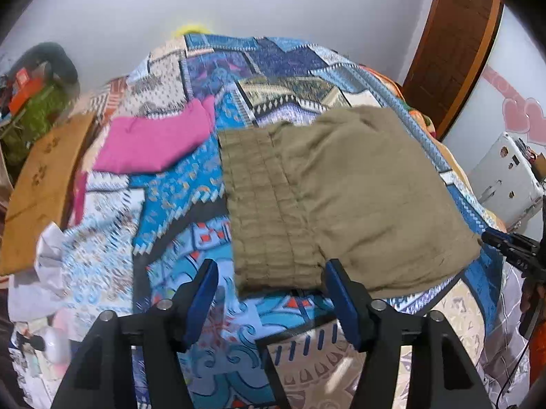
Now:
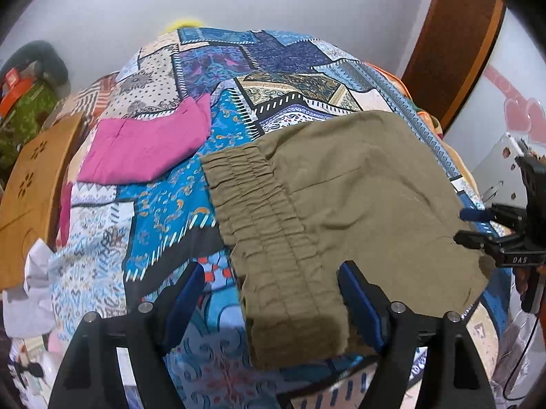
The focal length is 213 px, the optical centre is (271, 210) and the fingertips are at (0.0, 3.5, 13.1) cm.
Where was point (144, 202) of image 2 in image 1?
[153, 189]
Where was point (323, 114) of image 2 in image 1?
[313, 114]
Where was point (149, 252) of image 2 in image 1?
[156, 228]
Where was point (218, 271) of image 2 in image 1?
[214, 234]
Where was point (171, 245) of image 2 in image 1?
[177, 218]
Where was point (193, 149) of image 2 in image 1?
[198, 144]
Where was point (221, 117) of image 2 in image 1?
[223, 116]
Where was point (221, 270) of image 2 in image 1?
[216, 232]
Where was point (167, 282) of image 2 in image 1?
[170, 249]
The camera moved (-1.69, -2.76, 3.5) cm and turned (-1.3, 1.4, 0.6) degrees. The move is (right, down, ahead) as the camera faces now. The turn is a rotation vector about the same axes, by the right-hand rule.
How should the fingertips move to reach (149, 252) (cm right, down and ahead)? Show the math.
In image 1: (156, 228)
Lens distortion: too large to triangulate
Depth by eye ~ 20.8 cm
Right of the camera ~ -13.7 cm
Down from the camera ~ 4.8 cm
From the fingertips = (right, down, depth) - fingertips = (-13.7, 4.8, 20.8) - (0.0, 3.5, 13.1) = (-13.7, 1.3, 7.7) cm
If I closed now, would that point be between the fingertips? no
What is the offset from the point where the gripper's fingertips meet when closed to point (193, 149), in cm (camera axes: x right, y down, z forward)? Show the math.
In image 1: (198, 144)
Lens distortion: too large to triangulate
Depth by eye ~ 27.4 cm
Right of the camera ~ -10.9 cm
Down from the camera ~ -8.4 cm
From the fingertips = (right, down, depth) - fingertips = (-10.9, -8.4, 27.4) - (0.0, 3.5, 13.1) = (-10.9, -11.9, 14.3) cm
If I closed now, would that point be between the fingertips? no
